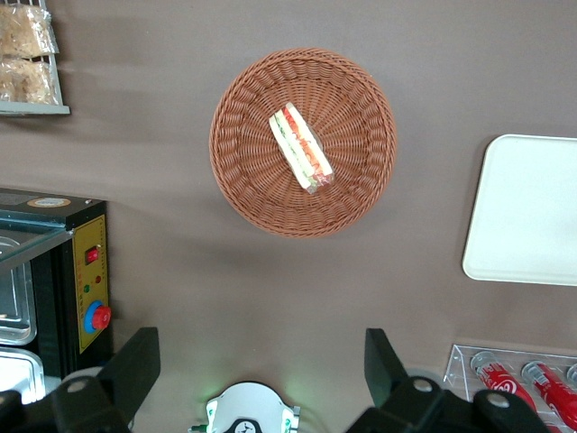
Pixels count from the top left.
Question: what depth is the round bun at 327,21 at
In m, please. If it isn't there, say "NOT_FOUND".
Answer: NOT_FOUND

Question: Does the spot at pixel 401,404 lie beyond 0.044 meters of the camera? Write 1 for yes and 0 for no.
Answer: 1

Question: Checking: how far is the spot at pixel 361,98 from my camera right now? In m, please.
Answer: The depth is 0.549 meters.

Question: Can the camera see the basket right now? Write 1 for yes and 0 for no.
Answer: 1

